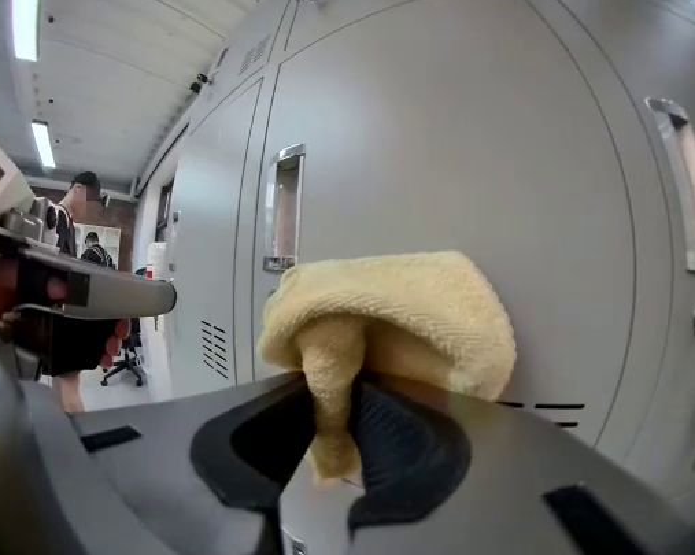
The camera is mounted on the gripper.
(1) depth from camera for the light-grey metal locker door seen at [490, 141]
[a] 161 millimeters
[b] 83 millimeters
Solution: b
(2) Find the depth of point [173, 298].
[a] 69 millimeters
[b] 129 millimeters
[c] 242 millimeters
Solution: b
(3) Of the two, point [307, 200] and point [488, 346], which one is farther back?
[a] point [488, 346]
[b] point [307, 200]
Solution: b
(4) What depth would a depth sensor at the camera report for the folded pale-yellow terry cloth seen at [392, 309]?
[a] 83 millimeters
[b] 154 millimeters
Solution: a
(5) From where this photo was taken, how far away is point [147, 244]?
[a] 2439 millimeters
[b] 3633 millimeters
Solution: a
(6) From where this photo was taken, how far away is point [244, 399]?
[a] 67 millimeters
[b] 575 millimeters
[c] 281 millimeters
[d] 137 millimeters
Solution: a
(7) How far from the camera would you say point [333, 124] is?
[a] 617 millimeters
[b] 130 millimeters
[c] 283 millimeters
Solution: b
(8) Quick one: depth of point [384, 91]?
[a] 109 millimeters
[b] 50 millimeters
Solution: a
